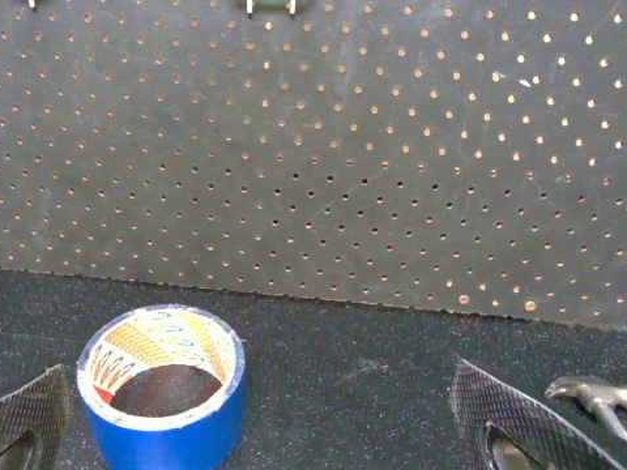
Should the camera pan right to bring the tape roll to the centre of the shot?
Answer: no
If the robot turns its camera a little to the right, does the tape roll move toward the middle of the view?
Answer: no
